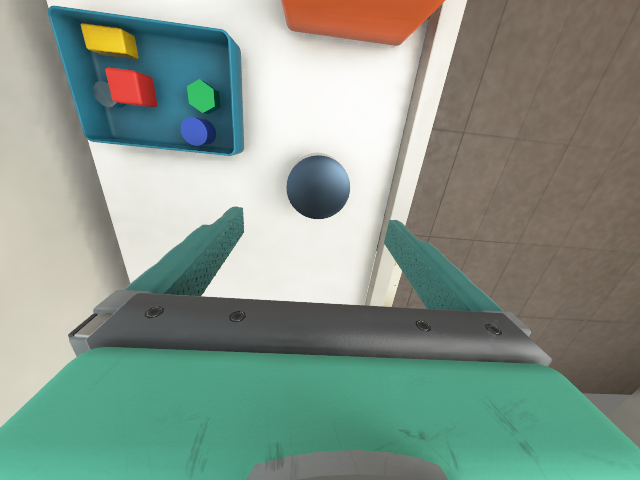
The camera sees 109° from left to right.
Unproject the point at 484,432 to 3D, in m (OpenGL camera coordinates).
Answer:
(0.034, -0.039, -0.047)

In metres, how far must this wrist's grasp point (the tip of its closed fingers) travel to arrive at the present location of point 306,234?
0.228

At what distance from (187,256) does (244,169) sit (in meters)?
0.299

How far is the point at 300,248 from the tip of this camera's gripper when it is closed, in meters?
0.243

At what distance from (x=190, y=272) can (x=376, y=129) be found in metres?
0.349

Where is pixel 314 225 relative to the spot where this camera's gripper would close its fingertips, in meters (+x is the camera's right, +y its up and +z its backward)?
(-0.007, 0.014, -0.220)

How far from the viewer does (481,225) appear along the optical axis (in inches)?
56.68

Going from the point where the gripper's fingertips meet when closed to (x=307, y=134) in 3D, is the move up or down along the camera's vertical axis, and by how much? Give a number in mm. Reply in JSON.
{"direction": "up", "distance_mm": 154}

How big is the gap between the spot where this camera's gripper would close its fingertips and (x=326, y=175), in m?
0.130

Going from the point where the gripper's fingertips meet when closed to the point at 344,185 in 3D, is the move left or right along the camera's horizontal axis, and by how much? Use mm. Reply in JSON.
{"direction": "right", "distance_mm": 37}

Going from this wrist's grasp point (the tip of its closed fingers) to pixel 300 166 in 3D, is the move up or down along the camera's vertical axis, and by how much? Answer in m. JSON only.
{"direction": "up", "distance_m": 0.086}

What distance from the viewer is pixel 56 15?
0.263 m

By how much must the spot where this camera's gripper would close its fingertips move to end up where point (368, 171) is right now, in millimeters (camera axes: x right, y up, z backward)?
(85, 103, -182)

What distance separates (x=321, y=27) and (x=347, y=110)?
0.101 m

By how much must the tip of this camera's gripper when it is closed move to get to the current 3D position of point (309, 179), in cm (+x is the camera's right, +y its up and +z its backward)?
(-1.1, 7.0, -10.7)

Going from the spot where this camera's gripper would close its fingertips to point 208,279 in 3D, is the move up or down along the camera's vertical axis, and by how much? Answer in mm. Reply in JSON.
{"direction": "down", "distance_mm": 36}

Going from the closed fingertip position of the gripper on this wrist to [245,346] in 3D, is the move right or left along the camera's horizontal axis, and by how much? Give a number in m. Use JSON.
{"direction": "left", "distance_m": 0.017}

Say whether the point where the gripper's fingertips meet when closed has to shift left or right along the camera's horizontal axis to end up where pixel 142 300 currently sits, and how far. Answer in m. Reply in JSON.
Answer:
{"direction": "left", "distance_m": 0.052}

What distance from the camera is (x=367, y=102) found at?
1.137 feet

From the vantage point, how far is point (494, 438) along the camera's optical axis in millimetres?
46
